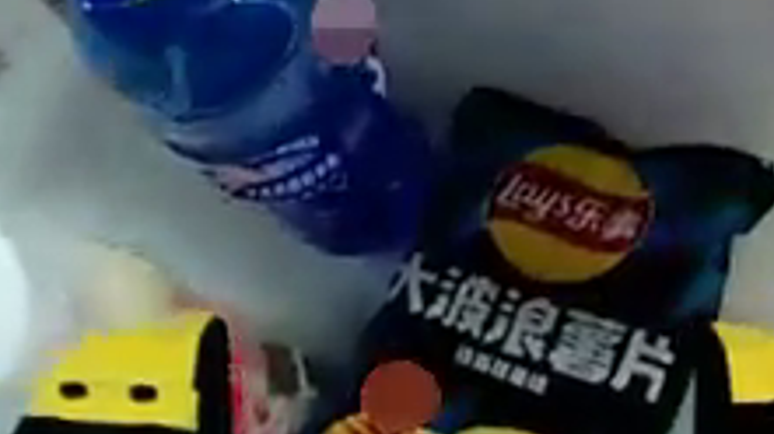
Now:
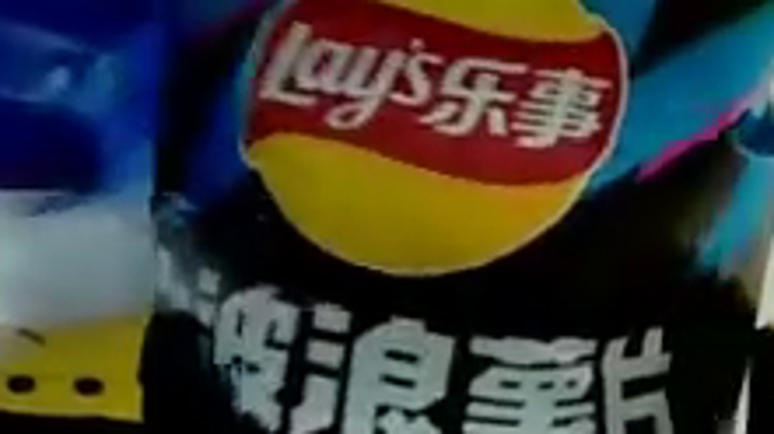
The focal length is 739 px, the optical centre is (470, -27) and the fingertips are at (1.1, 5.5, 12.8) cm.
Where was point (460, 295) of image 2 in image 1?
[564, 291]
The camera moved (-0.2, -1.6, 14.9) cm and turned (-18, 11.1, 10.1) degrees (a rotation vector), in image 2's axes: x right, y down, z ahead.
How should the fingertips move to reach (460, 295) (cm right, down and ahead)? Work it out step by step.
In image 1: (564, 291)
Lens distortion: too large to triangulate
Depth ≈ 8.6 cm
Right of the camera ≈ -0.1 cm
Down from the camera ≈ 4.0 cm
From the fingertips = (right, down, depth) - fingertips = (-0.1, 4.0, 8.6) - (1.1, 5.5, 12.8) = (-1.2, -1.5, -4.2) cm
Would the fingertips close on that exact spot? maybe
